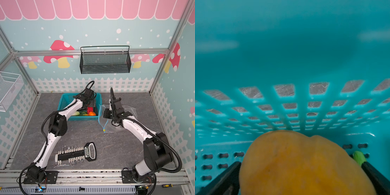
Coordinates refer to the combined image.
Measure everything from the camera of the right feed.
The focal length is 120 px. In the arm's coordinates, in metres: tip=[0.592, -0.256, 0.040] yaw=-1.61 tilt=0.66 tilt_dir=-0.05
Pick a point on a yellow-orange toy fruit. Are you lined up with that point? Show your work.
Yellow-orange toy fruit: pixel (304, 172)
Where the gripper would land if it went straight down: (299, 170)
Error right in the picture ≈ 0.003 m
Error up in the picture ≈ 0.009 m
Picture right, in the arm's axes = (cos(yaw), sin(yaw)) = (cos(-1.61), sin(-1.61)) = (-0.039, -0.999)
Picture up, in the arm's axes = (-sin(yaw), cos(yaw)) = (0.999, -0.039)
Move = error right * picture right + error up * picture up = 0.003 * (-0.039, -0.999) + 0.009 * (0.999, -0.039) = (0.009, -0.003) m
Target = tip + move = (0.592, -0.256) + (0.009, -0.003) = (0.601, -0.259) m
Length of the move = sqrt(0.009^2 + (-0.003)^2) = 0.009 m
Lined up (within 0.02 m)? 0.009 < 0.02, so yes
